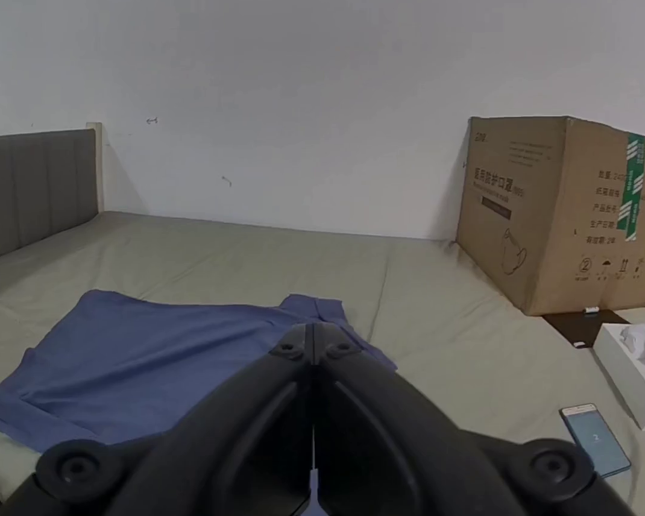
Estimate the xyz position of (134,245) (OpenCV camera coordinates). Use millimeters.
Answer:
(-597, -20, 989)

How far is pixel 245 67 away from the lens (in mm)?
1103

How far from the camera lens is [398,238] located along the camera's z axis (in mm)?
1302

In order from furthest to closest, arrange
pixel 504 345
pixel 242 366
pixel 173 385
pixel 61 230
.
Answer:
pixel 61 230
pixel 504 345
pixel 242 366
pixel 173 385

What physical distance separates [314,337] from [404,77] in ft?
4.110

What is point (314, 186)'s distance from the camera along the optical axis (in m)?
1.274

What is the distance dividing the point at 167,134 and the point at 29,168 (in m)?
0.560

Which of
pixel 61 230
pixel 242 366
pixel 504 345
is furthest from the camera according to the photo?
pixel 61 230

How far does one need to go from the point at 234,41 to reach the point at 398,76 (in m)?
0.637

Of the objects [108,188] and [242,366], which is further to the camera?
[108,188]

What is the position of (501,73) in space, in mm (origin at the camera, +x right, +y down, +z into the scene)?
(718, -685, 1086)

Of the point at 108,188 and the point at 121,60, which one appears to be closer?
the point at 121,60

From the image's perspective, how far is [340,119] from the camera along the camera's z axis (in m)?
1.178

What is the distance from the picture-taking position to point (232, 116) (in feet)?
3.854

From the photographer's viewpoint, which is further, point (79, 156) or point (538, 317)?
point (79, 156)

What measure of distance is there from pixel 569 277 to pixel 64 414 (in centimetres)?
107.2

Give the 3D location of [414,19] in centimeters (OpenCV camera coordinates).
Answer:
(35.7, -86.5, 102.3)

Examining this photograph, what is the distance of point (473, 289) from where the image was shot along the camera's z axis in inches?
35.95

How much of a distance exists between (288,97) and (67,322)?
3.333ft

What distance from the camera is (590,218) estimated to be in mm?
680

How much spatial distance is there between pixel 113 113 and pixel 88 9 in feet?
1.728

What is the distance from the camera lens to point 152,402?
17.78 inches

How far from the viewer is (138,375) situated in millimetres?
496
